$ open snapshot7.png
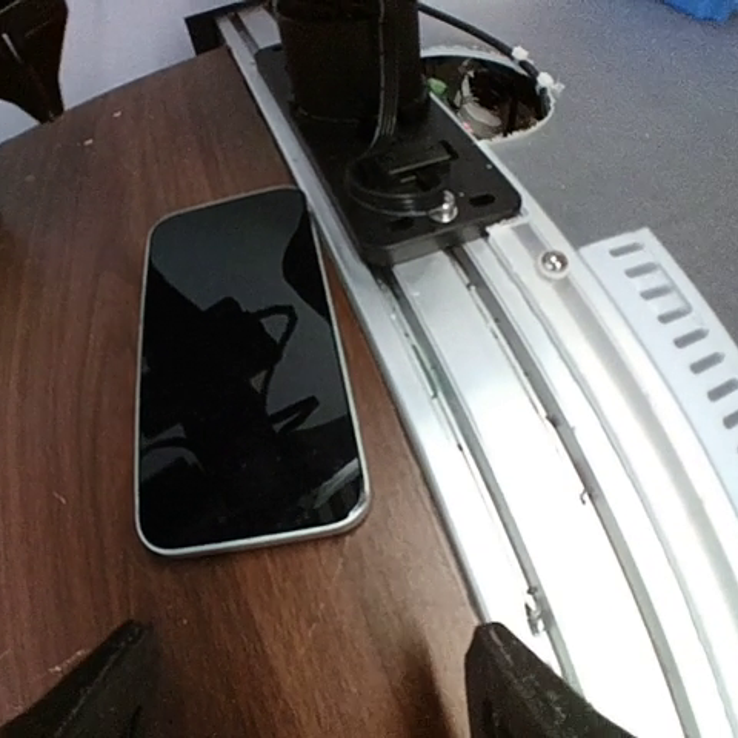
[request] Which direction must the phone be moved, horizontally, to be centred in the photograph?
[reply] right
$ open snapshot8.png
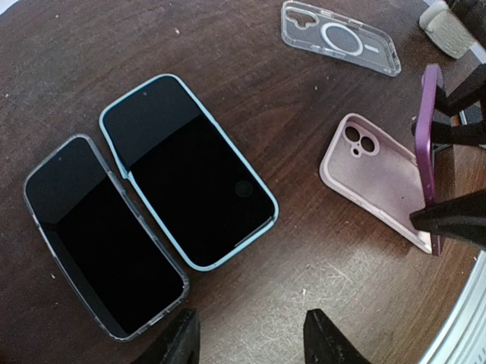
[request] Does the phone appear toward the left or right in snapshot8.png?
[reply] right
